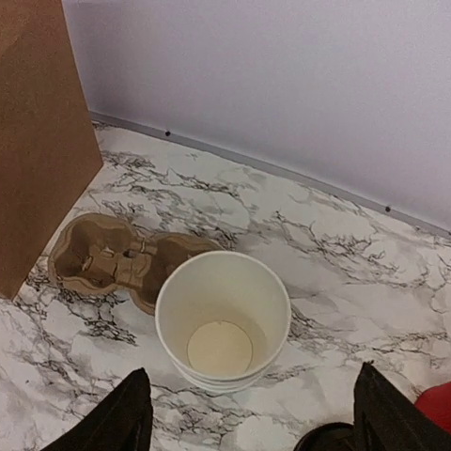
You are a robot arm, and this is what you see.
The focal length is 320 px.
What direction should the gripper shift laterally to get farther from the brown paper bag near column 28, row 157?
right
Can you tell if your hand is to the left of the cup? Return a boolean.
false
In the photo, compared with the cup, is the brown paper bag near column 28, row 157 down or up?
up
